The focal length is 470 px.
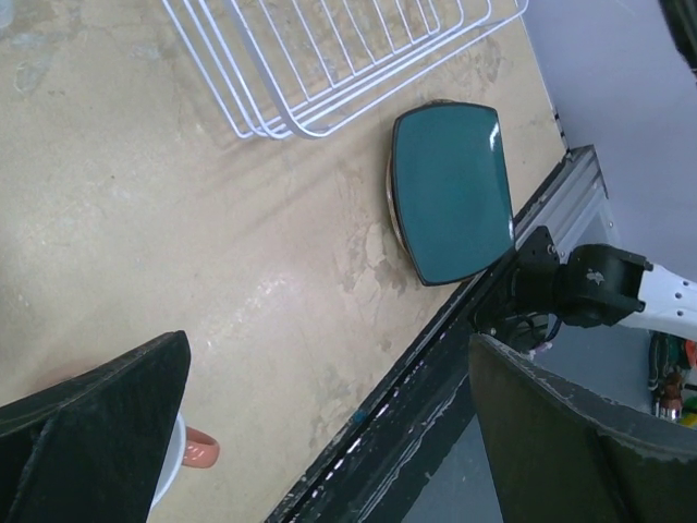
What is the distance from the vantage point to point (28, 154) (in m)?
0.297

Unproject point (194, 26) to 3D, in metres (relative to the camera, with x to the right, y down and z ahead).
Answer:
(-0.119, -0.181, 0.361)

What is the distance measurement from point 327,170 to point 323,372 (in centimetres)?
18.8

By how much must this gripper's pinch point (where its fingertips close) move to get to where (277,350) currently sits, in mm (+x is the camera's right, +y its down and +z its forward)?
(-55, 52, 259)

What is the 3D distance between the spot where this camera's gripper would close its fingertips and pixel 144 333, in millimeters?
240

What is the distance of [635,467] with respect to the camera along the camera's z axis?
0.204ft

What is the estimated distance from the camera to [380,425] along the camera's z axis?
1.564 ft

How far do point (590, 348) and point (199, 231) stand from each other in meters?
0.644

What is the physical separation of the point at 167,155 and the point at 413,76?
285 mm

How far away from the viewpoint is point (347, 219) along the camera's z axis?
0.454 meters

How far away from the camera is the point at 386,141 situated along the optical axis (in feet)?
1.589

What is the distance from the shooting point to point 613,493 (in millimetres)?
67

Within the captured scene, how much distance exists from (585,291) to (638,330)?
0.464 meters

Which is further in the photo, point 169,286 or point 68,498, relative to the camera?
point 169,286

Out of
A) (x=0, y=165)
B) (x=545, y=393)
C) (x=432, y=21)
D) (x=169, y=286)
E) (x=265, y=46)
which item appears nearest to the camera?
(x=545, y=393)

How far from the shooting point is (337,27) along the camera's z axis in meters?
0.445

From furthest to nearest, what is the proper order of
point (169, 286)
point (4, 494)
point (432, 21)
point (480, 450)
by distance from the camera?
1. point (480, 450)
2. point (432, 21)
3. point (169, 286)
4. point (4, 494)

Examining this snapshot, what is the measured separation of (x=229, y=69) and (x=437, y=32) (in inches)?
10.59

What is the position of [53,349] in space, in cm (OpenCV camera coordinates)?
(-19.3, 5.7, 30.5)

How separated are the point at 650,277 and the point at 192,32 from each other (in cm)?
50.0

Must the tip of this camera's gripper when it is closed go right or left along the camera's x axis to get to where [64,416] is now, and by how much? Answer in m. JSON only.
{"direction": "left", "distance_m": 0.044}

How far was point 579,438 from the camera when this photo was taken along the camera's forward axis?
0.077 meters

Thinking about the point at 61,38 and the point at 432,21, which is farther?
the point at 432,21

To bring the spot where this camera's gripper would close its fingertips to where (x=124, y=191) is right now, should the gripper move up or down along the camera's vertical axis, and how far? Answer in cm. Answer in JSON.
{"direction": "up", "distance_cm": 7.5}

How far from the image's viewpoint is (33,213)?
0.978ft

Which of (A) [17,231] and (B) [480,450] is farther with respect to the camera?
(B) [480,450]

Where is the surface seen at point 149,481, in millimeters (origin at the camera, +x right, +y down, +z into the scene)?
(-50, 56, 118)
